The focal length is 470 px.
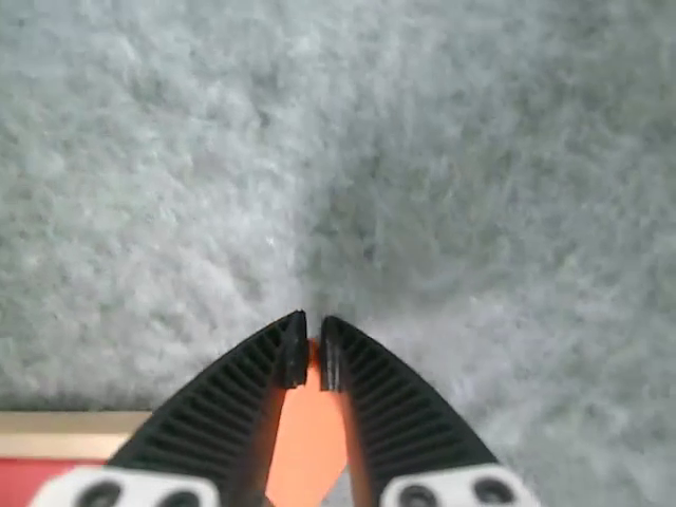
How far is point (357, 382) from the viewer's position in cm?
10.1

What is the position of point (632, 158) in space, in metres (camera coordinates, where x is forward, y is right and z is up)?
(0.110, 0.065, 0.022)

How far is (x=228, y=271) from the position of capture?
123 millimetres

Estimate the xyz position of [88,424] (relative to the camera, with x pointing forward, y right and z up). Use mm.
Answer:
(137, -74, -49)

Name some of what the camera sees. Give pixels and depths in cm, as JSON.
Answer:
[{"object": "red triangle", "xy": [32, 481], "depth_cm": 14.4}]

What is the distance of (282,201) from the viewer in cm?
11.5

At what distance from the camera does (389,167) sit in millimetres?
111

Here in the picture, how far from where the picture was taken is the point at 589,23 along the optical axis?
0.323ft

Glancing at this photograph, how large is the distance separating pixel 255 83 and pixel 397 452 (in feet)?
0.264

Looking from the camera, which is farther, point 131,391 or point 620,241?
point 131,391

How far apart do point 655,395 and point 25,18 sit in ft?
0.604

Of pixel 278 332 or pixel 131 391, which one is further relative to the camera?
pixel 131 391

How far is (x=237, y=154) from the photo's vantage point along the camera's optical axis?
4.37 inches

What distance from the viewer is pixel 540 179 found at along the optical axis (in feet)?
0.366

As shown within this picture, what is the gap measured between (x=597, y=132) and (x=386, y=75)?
0.161ft

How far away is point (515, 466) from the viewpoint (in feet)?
0.485

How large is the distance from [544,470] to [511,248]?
0.078 m
